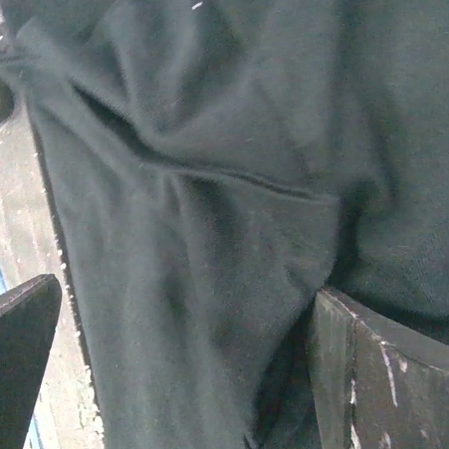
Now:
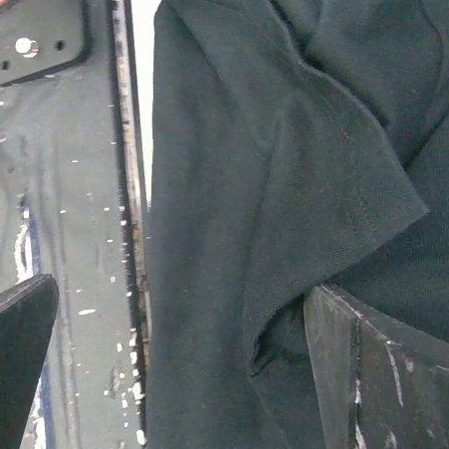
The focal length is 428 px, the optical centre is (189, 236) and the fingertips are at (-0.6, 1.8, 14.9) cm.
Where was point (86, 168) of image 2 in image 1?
[27, 218]
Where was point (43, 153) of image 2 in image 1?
out of view
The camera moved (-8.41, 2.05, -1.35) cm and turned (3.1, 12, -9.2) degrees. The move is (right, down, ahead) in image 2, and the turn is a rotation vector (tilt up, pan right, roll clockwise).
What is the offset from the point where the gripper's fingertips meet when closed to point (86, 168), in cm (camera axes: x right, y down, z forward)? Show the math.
Match in image 1: (27, 218)
Lens distortion: small
With the camera's turn undone = (27, 218) rotated by (-3.1, -12, 9.2) degrees = (-81, 204)
Parallax in x = -81 − 86 = -167 px
Pixels from centre = -81 − 189 = -270 px
Depth = (focal length × move right − pixels from centre × move ahead) / parallax = (428 × (-8.41) − (-270) × (-1.35)) / (-167) = (-3599.48 − 364.5) / (-167) = -3963.98 / (-167) = 23.7 cm
Right of the camera = (x − centre x) × depth / focal length = (86 − 189) × 23.7 / 428 = -5.7 cm
Down from the camera = (y − centre y) × depth / focal length = (168 − 236) × 23.7 / 428 = -3.8 cm
Offset = (right, down, depth) − fingertips = (-5.7, -3.8, 23.7) − (-0.6, 1.8, 14.9) = (-5.1, -5.6, 8.8) cm
Between the fingers? no
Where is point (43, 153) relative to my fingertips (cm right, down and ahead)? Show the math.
Match in image 1: out of view, so can't triangulate
Depth by eye ≈ 24.7 cm
Right of the camera = (x − centre x) × depth / focal length = (43 − 189) × 24.7 / 428 = -8.4 cm
Down from the camera = (y − centre y) × depth / focal length = (153 − 236) × 24.7 / 428 = -4.8 cm
Offset = (right, down, depth) − fingertips = (-8.4, -4.8, 24.7) − (-0.6, 1.8, 14.9) = (-7.8, -6.6, 9.8) cm
Between the fingers? no
